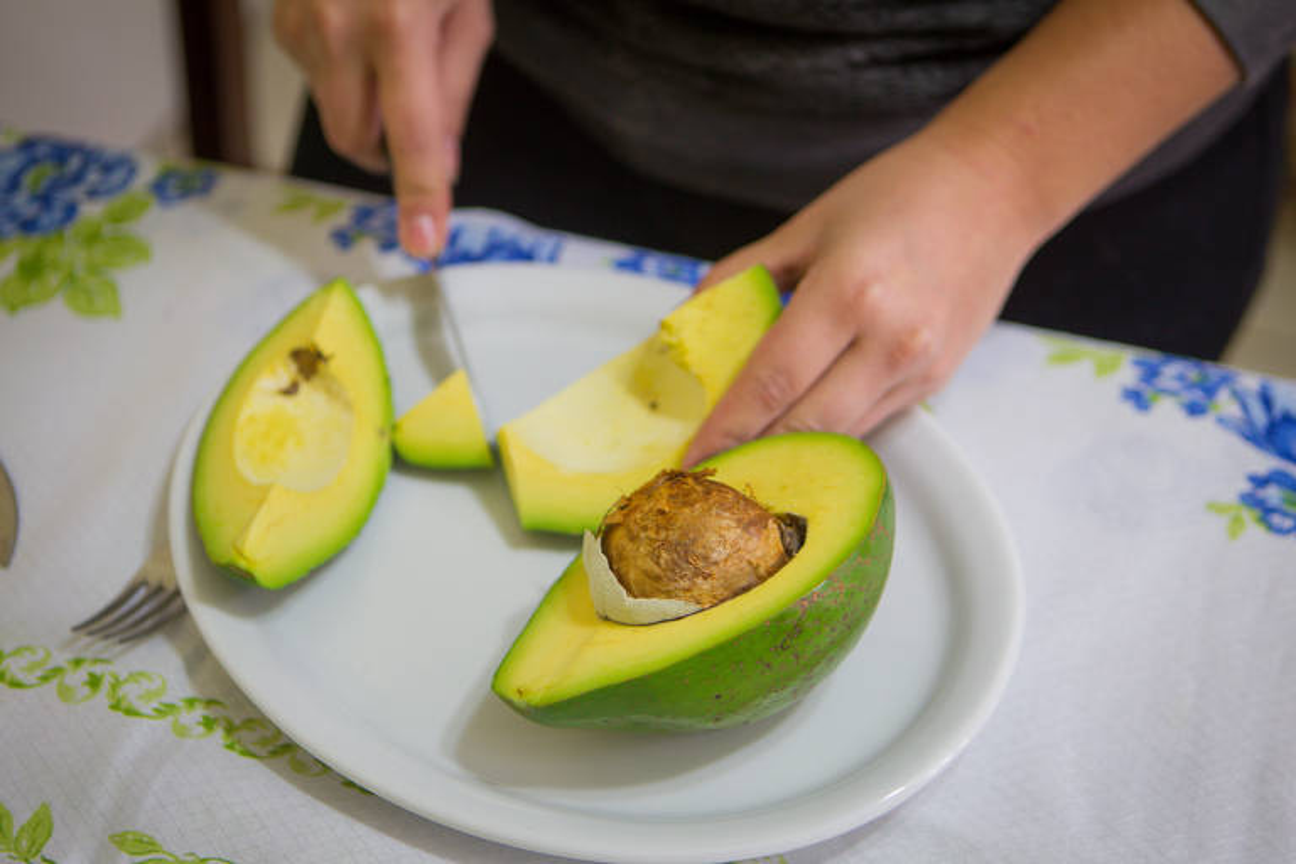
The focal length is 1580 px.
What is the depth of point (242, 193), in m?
0.69
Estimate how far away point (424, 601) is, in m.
0.50
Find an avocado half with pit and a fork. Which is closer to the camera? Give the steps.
Avocado half with pit: at (736, 628), depth ≈ 42.8 cm
Fork: at (139, 603), depth ≈ 49.4 cm
Depths: 42.8 < 49.4
Answer: avocado half with pit
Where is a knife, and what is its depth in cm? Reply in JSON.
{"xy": [427, 328], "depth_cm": 59.9}
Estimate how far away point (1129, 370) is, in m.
0.61
